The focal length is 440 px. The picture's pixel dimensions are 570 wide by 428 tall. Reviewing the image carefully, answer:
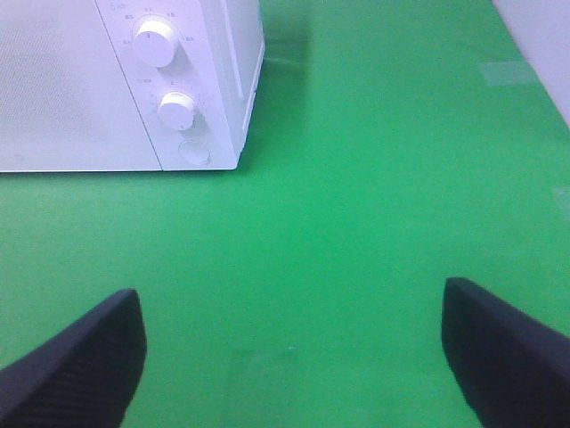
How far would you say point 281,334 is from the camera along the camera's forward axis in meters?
0.403

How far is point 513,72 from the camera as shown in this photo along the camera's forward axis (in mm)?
625

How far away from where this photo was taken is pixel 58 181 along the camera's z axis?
0.558 metres

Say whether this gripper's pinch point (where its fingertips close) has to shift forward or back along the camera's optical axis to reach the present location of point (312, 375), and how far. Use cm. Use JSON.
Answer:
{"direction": "forward", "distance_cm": 25.6}

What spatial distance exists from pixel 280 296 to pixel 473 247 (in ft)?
0.646

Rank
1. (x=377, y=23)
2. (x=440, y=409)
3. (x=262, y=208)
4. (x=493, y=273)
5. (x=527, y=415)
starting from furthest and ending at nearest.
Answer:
1. (x=377, y=23)
2. (x=262, y=208)
3. (x=493, y=273)
4. (x=440, y=409)
5. (x=527, y=415)

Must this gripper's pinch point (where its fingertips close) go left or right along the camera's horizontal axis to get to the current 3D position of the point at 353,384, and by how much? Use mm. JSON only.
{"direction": "right", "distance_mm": 55}

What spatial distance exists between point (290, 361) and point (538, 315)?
220 mm

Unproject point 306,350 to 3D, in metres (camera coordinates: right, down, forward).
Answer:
(0.018, 0.133, 0.391)

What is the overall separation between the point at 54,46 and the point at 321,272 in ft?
1.092

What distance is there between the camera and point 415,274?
430 millimetres

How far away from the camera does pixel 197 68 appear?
0.427 m

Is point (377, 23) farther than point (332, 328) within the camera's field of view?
Yes

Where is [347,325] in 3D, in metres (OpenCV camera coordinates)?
(0.056, 0.115, 0.402)

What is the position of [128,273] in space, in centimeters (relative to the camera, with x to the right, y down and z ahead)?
(-16.2, 7.7, 46.0)

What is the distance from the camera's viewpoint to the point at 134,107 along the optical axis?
468 millimetres

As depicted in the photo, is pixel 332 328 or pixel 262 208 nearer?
pixel 332 328

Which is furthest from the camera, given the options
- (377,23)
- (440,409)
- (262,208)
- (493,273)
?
(377,23)

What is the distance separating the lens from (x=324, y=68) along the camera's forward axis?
670 mm

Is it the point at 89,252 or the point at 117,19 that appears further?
the point at 89,252

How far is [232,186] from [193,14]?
20.0cm

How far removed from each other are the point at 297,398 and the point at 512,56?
1.848 ft

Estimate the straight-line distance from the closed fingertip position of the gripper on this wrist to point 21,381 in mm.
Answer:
63

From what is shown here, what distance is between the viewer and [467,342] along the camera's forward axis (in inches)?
4.23

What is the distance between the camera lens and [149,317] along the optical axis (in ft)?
1.396

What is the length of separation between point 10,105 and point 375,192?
406 mm

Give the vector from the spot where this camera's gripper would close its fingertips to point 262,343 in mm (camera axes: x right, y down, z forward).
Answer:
(-21, 99, 280)
